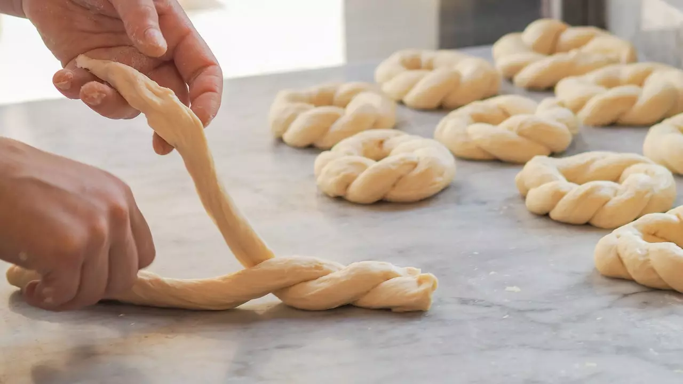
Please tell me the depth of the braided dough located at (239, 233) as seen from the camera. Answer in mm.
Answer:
I'd estimate 693mm.
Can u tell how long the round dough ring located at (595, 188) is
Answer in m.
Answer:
That's around 0.104m.
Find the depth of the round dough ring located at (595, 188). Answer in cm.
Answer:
Estimated at 78.3cm.
